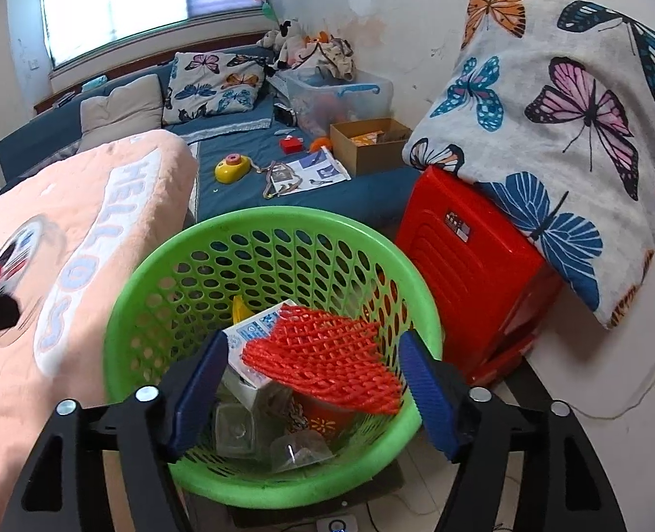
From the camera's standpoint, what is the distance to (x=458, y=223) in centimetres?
43.2

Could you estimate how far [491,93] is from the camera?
399 millimetres

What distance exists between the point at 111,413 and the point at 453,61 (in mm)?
944

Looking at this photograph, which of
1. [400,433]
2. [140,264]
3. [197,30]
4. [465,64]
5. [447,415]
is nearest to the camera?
[447,415]

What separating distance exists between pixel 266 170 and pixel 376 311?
2.582 ft

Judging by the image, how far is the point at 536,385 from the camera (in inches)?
26.11

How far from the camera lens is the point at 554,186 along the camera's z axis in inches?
12.28

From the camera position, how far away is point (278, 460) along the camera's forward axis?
0.23m

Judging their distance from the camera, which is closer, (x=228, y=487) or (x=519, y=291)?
(x=228, y=487)

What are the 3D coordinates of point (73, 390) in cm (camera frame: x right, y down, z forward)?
(-19.4, 9.9, 15.5)

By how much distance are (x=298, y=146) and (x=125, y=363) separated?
990 mm

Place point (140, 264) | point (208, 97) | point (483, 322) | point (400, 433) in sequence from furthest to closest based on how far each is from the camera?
point (208, 97) → point (483, 322) → point (140, 264) → point (400, 433)

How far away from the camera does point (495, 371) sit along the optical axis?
557mm

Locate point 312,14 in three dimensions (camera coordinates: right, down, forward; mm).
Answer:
(-68, -1426, 1266)

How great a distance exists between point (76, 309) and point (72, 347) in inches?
1.71

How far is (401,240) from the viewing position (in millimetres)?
590

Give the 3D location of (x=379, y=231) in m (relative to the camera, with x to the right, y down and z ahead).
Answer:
(0.157, -0.102, 0.889)

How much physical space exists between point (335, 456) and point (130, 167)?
50.0 centimetres

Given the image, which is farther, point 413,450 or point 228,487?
point 413,450

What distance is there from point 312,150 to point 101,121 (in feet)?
4.71

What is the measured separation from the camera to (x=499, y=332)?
1.392ft

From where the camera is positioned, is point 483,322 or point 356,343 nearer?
point 356,343

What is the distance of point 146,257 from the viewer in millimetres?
275
